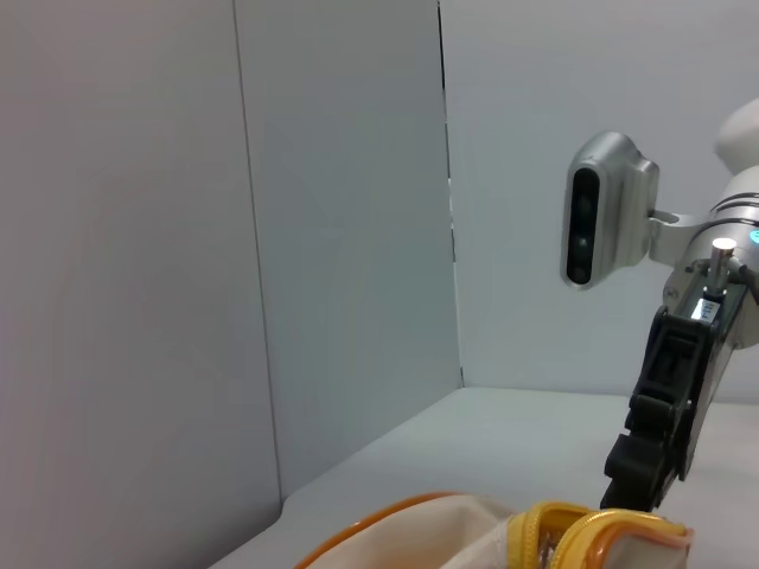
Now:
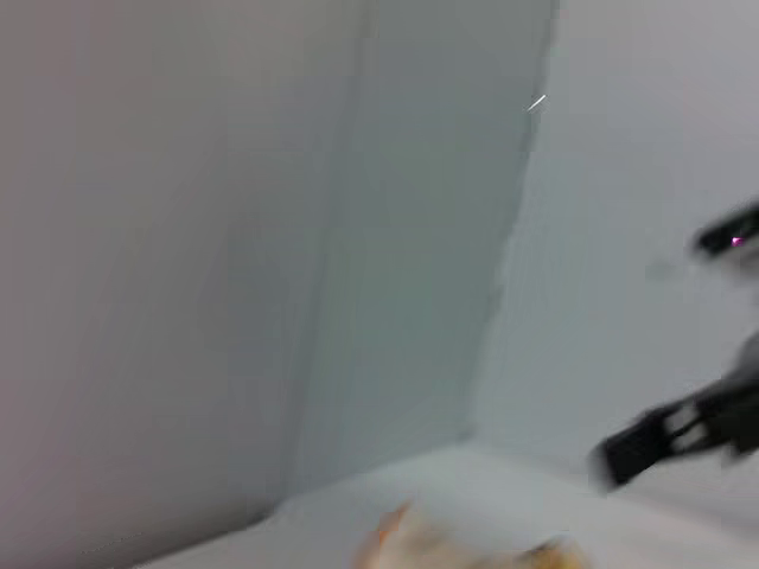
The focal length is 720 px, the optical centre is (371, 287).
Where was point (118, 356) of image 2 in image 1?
[72, 398]
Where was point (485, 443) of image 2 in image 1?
[487, 380]
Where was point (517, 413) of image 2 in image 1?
[511, 342]
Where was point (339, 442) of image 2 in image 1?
[338, 419]
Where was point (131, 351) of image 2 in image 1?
[85, 389]
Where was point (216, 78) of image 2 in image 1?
[98, 78]
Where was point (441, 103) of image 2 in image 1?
[356, 47]
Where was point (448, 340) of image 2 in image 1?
[426, 288]
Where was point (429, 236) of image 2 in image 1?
[379, 188]
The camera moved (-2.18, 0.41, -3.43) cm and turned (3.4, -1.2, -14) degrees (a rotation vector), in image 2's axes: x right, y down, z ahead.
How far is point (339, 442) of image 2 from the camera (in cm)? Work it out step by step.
Match in image 1: (338, 419)
Lens distortion: small
With the camera's turn undone = (338, 419) rotated by (-3.4, 1.2, 14) degrees = (316, 453)
Parallax in x = 316 − 339 = -23 px
Pixels from centre = 316 − 371 = -55 px
Depth = (focal length × move right − pixels from centre × move ahead) / parallax = (720 × (-2.18) − (-55) × (-3.43)) / (-23) = (-1569.6 − 188.65) / (-23) = -1758.25 / (-23) = 76.4 cm
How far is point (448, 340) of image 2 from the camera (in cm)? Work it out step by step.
Match in image 1: (426, 288)
Lens distortion: small
With the camera's turn undone = (426, 288) rotated by (-3.4, 1.2, 14) degrees = (434, 346)
Parallax in x = 434 − 448 = -14 px
Pixels from centre = 434 − 371 = 63 px
Depth = (focal length × move right − pixels from centre × move ahead) / parallax = (720 × (-2.18) − 63 × (-3.43)) / (-14) = (-1569.6 − (-216.09)) / (-14) = -1353.51 / (-14) = 96.7 cm
